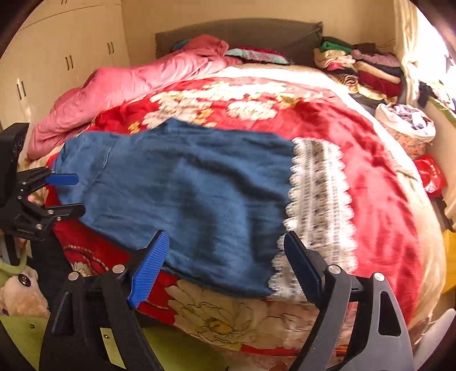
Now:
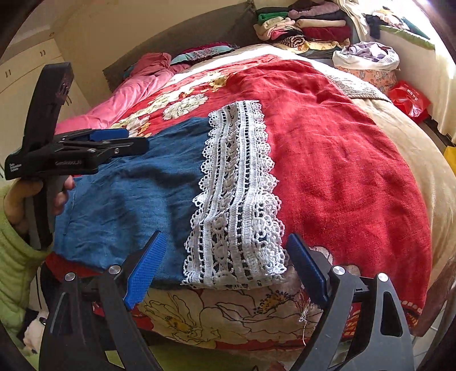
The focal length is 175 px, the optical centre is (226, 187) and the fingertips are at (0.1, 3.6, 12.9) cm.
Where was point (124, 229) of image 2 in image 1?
[189, 223]
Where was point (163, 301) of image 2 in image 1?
[221, 305]
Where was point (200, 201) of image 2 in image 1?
[290, 226]
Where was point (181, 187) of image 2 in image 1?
[266, 203]
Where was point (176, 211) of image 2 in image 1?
[260, 226]
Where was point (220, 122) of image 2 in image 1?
[304, 153]
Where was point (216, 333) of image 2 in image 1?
[253, 338]
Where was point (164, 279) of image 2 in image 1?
[246, 289]
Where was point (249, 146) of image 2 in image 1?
[337, 193]
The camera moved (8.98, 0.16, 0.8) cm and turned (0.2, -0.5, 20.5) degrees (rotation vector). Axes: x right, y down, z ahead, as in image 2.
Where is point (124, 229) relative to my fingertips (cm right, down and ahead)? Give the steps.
Match in image 1: (189, 223)
Lens distortion: too large to triangulate
Depth ≈ 16.0 cm
Right of the camera ≈ -10.9 cm
Down from the camera ≈ 4.4 cm
From the fingertips = (right, down, depth) - fingertips = (-10.9, 4.4, 16.0) - (0.1, 3.6, 12.9) = (-11.0, 0.8, 3.1) cm
Between the fingers? no
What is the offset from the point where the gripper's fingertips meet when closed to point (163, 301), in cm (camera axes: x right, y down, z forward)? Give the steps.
Match in image 1: (221, 305)
Lens distortion: too large to triangulate
Depth ≈ 12.4 cm
Right of the camera ≈ -5.6 cm
Down from the camera ≈ 10.0 cm
From the fingertips = (right, down, depth) - fingertips = (-5.6, 10.0, 12.4) - (0.1, 3.6, 12.9) = (-5.7, 6.4, -0.5) cm
Between the fingers? no
